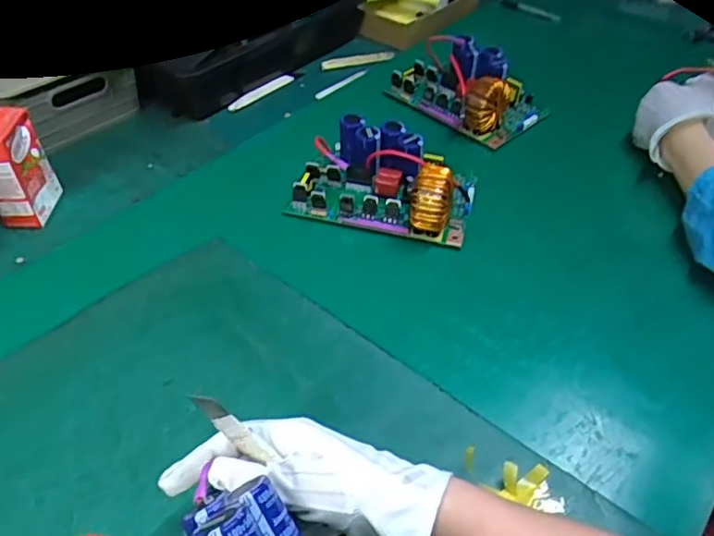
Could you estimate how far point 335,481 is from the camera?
12.87 inches

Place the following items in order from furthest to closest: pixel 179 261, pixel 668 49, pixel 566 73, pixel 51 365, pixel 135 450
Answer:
pixel 566 73, pixel 668 49, pixel 179 261, pixel 51 365, pixel 135 450

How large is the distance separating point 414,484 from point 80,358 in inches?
12.62

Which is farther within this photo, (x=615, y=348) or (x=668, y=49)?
(x=668, y=49)

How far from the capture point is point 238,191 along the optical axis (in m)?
0.659

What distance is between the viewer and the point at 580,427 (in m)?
0.460

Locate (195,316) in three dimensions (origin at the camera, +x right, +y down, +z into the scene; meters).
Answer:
(-0.147, 0.044, 0.531)

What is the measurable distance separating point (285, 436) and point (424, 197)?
0.306m

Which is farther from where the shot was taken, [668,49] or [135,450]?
[668,49]

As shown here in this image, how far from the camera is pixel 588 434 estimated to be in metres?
0.457

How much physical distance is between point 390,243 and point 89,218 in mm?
323

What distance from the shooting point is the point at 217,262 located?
22.83 inches

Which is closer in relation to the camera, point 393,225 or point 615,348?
point 615,348

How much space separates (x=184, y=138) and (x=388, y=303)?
368mm

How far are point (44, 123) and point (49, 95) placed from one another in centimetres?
3.3

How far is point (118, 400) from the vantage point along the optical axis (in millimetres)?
473

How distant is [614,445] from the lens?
448 millimetres

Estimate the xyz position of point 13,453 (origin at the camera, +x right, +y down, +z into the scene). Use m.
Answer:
(-0.259, 0.140, 0.441)

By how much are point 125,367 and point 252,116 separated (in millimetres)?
401

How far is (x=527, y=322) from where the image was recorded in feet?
1.732

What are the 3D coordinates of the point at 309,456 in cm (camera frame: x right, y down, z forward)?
(-2.8, 10.9, 33.8)

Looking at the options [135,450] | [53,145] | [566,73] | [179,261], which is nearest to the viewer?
[135,450]

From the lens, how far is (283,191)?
2.154 feet
